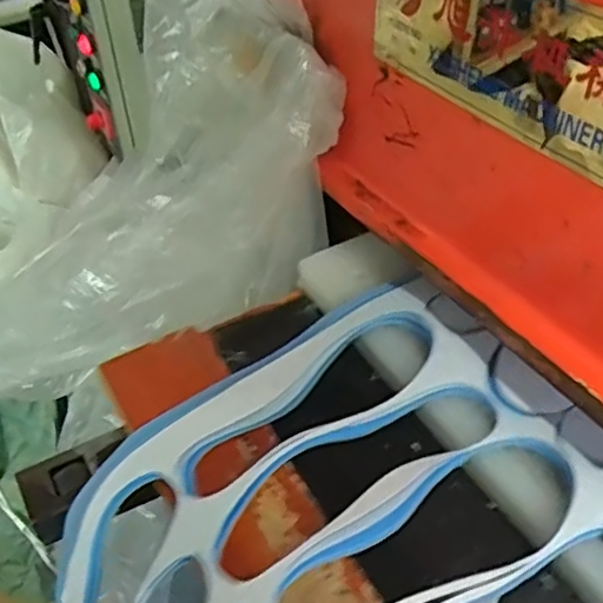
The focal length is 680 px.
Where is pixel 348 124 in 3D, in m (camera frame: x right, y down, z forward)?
(0.046, -0.176, 0.691)

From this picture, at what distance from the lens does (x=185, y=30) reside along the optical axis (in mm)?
752

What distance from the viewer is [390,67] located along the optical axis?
0.623m

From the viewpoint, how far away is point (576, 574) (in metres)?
0.506

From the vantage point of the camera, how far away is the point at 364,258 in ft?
2.518

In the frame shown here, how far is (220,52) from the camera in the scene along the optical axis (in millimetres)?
763

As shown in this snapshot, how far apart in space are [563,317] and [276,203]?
29.9 cm

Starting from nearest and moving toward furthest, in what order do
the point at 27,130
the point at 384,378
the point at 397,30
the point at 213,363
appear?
the point at 397,30, the point at 384,378, the point at 213,363, the point at 27,130

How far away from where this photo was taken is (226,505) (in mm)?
514

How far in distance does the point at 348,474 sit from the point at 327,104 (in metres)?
0.358

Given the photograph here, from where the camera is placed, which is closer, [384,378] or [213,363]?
[384,378]

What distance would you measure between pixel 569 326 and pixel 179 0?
522mm

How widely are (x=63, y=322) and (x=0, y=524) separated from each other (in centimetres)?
74.8

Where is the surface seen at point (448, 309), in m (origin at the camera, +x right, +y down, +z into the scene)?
(0.141, 0.008, 0.664)

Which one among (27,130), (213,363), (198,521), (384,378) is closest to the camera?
(198,521)

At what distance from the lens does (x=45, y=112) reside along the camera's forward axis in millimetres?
1199

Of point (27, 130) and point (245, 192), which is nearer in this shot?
point (245, 192)

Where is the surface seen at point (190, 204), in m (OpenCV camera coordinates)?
(-0.115, -0.100, 0.702)

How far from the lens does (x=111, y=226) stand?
0.839 meters

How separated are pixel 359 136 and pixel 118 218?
32.7 cm

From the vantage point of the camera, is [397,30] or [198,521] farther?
[397,30]

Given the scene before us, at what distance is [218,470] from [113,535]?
0.895 ft

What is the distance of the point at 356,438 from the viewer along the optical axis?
593 millimetres
